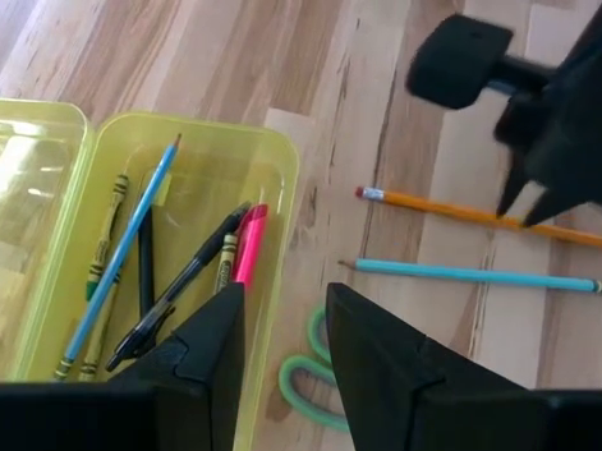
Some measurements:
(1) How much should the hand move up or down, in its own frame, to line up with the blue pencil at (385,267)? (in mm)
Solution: Move the gripper 64 millimeters down.
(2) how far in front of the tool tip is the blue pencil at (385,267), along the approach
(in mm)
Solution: 164 millimeters in the pointing direction.
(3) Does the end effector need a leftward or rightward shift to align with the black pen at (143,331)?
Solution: The answer is left.
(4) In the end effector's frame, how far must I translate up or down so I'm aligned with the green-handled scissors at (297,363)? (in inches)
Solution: It's 4.5 inches down.
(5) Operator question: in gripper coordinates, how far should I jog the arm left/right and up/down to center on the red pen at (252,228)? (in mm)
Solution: To line the gripper up with the red pen at (252,228) in its own frame, it should move 11 millimeters to the left and 37 millimeters down.
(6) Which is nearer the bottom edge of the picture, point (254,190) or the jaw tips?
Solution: The jaw tips are nearer the bottom of the picture than point (254,190).
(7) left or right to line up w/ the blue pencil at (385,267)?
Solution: Right.
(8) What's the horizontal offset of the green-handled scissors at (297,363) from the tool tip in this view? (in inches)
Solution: I'd say 0.7 inches to the right.
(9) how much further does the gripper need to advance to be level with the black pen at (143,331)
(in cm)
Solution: Still 13.1 centimeters.
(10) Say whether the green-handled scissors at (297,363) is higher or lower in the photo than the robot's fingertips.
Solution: In the photo, the green-handled scissors at (297,363) appears lower than the robot's fingertips.
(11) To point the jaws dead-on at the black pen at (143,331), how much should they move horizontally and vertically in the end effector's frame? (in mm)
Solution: Shift 81 millimeters to the left and 94 millimeters down.
